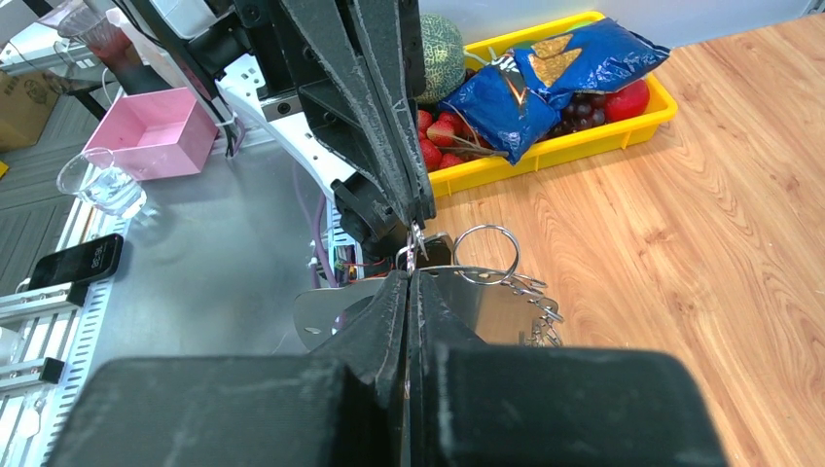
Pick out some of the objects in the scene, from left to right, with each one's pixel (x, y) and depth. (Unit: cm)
- black smartphone: [87, 263], 62.9 cm
- clear glass cup: [91, 176], 63.9 cm
- pink box: [164, 133], 78.1 cm
- red strawberry: [457, 123], 57.2 cm
- blue chip bag: [497, 102], 54.1 cm
- dark grape bunch: [585, 111], 53.5 cm
- blue chip bag: [602, 55], 50.6 cm
- red strawberry: [632, 100], 54.4 cm
- yellow plastic basket: [662, 107], 54.0 cm

